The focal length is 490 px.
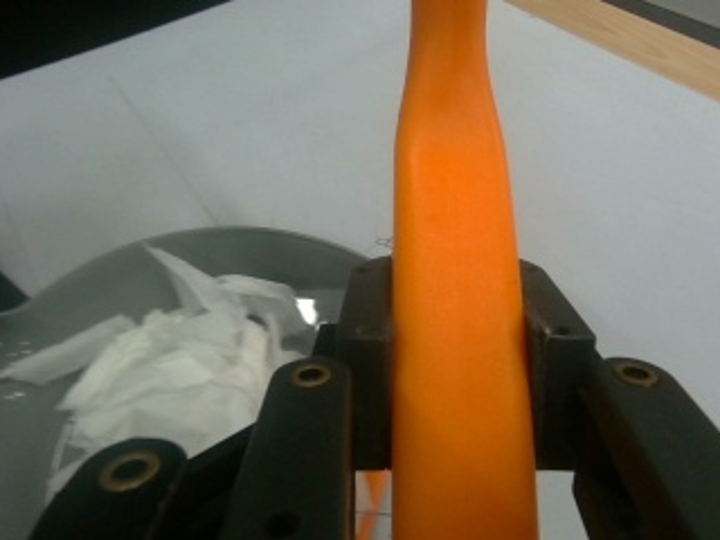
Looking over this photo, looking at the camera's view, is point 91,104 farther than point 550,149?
Yes

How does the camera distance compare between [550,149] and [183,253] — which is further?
[550,149]

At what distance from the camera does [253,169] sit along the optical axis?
29.8cm

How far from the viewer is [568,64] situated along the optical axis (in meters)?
0.332

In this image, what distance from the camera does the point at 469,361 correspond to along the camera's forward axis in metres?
0.078

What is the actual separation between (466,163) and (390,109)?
0.792 feet

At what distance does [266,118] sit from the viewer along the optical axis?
32.7cm

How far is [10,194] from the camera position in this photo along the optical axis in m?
0.305

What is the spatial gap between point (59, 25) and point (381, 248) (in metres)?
0.358

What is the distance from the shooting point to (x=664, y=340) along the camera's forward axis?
205 mm

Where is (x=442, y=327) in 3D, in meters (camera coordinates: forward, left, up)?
(0.081, -0.014, -0.010)

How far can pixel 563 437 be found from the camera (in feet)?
0.249

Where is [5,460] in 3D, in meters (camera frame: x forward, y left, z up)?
(0.207, 0.141, -0.076)

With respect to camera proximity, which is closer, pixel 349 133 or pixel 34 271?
pixel 34 271

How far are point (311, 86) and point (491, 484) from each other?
1.047ft

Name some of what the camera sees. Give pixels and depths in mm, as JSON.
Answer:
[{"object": "brush handle", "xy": [453, 203], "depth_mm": 91}, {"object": "dustpan", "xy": [93, 293], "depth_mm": 230}]

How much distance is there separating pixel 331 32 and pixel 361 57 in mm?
43

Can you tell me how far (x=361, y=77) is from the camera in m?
0.344
